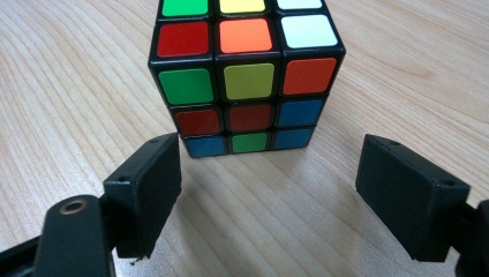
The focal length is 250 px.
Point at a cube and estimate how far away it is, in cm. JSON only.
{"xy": [245, 74], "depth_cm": 6.6}
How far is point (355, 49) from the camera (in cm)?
15.3
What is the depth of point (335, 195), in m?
0.106
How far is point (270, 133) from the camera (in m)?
0.091
